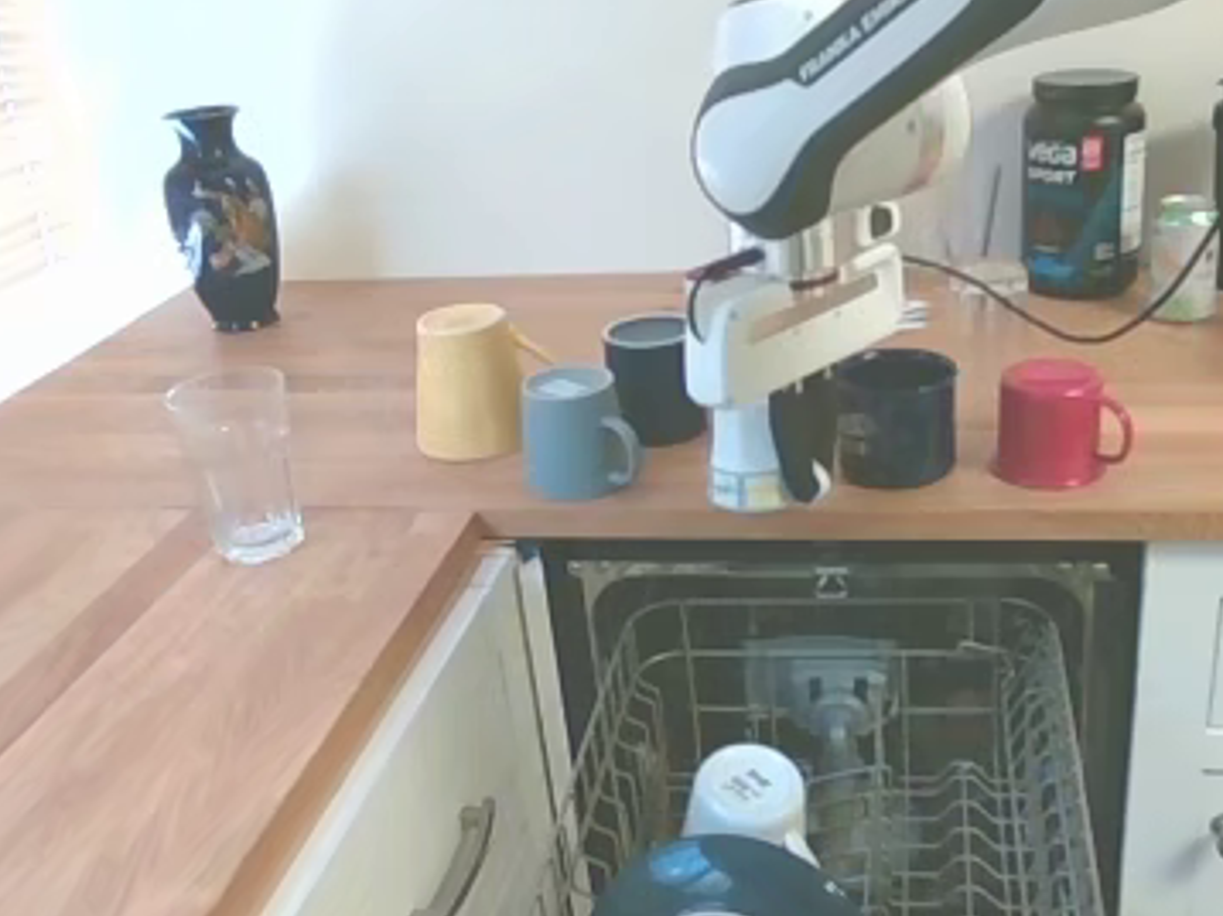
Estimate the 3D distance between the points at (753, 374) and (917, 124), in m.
0.200
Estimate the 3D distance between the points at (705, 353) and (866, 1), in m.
0.271
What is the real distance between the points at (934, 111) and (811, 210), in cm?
10.7
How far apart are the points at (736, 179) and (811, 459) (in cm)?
27.7
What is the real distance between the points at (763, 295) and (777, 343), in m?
0.037
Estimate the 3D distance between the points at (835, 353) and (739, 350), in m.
0.102
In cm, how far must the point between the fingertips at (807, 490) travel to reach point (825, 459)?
2.8
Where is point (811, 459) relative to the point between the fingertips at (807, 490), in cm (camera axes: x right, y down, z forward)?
0.1, -2.3, -2.3
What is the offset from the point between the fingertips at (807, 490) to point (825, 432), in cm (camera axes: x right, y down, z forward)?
1.1, -4.3, -1.7
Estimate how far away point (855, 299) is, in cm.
96.7
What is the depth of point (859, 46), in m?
0.689
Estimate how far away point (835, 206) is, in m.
0.774
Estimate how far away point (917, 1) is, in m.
0.661
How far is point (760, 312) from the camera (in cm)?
89.4
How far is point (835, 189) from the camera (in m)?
0.759
